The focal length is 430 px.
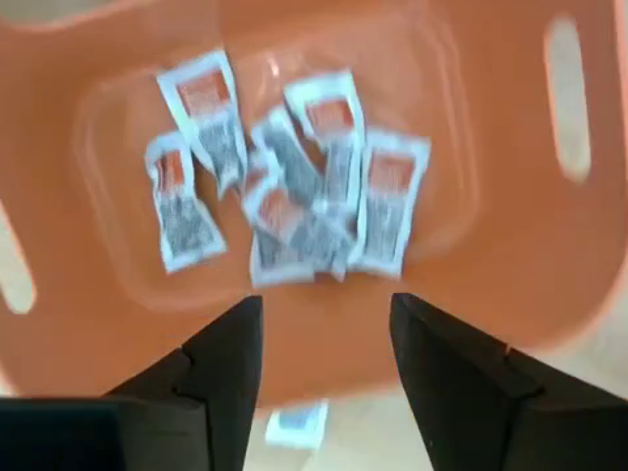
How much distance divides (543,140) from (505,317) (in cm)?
6.5

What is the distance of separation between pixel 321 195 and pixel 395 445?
14.5 cm

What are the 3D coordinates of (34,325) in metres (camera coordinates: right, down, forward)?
(-0.104, 0.033, 0.150)

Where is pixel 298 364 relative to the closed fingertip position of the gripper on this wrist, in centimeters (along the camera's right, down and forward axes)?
(-0.9, 3.1, 5.4)

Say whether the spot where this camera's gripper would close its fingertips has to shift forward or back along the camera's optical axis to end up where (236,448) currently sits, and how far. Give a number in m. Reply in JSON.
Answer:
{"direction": "back", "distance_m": 0.035}

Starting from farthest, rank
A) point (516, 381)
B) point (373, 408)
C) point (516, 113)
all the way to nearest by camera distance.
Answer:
1. point (373, 408)
2. point (516, 113)
3. point (516, 381)

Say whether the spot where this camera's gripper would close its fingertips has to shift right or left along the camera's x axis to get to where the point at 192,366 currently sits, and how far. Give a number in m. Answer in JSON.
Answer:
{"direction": "left", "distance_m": 0.022}

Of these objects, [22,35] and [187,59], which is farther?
[187,59]

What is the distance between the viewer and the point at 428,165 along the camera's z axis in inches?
7.79

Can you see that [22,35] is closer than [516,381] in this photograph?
No

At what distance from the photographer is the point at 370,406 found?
0.23 m

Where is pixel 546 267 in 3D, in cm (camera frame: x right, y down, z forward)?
(8.3, 1.2, 15.8)

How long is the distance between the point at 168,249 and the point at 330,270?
78 mm

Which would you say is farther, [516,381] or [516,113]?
[516,113]

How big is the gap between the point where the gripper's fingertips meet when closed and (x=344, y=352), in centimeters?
6.3

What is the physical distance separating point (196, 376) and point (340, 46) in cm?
16.2

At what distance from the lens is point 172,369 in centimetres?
6.4

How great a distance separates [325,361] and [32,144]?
0.481ft

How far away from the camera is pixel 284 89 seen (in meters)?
0.19

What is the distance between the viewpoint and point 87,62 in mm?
164

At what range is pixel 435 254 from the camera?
208 millimetres

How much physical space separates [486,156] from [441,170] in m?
0.02

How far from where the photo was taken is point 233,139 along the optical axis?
0.19m

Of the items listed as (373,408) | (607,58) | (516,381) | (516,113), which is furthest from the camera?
(373,408)

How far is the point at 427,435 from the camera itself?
0.283ft

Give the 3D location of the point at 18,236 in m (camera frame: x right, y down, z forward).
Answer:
(-0.112, 0.000, 0.151)

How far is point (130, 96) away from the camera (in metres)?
0.18
